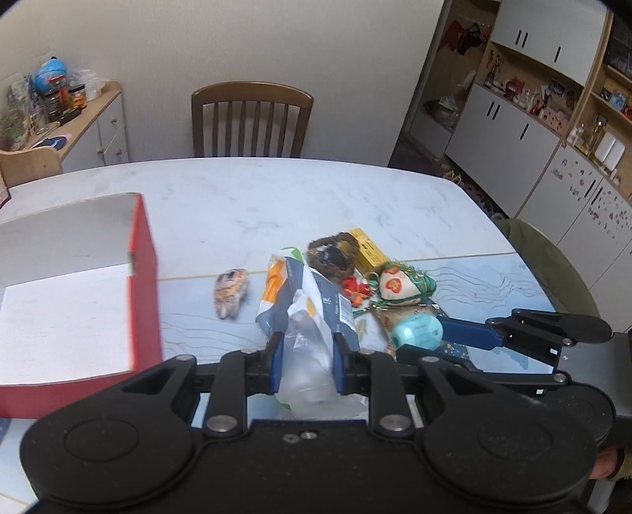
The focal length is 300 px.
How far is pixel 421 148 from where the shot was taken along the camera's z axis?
2.697 meters

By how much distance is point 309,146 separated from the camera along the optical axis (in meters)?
1.263

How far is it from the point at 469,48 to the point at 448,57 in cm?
27.0

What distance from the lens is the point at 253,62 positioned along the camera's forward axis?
900 mm

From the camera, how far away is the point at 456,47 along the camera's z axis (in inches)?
81.15

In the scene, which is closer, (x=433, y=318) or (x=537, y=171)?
(x=433, y=318)

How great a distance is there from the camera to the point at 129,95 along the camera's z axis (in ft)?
2.708

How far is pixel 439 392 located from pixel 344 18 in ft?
4.144

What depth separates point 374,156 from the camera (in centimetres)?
139.8

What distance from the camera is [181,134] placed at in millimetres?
1038

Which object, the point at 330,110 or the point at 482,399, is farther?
the point at 330,110

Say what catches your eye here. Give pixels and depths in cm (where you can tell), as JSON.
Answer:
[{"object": "crinkled grey-and-white plastic bag", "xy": [312, 312], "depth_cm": 14.0}, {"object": "marble-look table", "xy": [276, 197], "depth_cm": 49.0}, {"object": "open red box", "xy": [144, 284]}]

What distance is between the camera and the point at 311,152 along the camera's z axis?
128.9 centimetres

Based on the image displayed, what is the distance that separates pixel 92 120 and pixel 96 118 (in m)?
0.034

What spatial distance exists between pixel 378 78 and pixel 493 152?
1.438 metres

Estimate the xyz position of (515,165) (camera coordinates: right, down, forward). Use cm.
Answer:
(154.6, -78.5, 171.9)

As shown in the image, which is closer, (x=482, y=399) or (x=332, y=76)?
(x=482, y=399)

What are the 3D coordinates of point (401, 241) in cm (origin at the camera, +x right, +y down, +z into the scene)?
(15.4, -4.8, 47.9)
